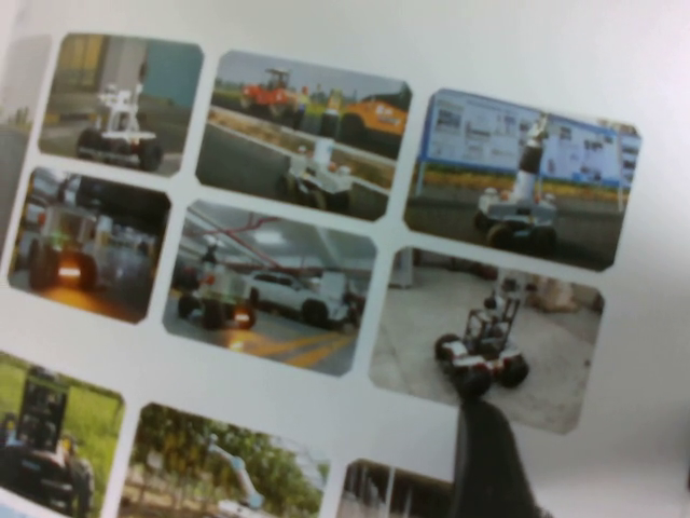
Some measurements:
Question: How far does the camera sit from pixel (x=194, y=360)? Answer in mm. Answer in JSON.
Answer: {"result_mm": 134}

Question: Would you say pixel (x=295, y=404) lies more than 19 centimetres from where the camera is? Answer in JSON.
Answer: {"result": false}

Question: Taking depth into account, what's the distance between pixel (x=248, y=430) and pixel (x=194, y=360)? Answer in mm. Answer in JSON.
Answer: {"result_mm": 18}

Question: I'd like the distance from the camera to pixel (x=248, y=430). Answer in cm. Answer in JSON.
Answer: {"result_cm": 13.1}

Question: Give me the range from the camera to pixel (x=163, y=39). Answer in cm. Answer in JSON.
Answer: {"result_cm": 14.1}

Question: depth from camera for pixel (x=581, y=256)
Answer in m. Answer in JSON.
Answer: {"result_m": 0.124}

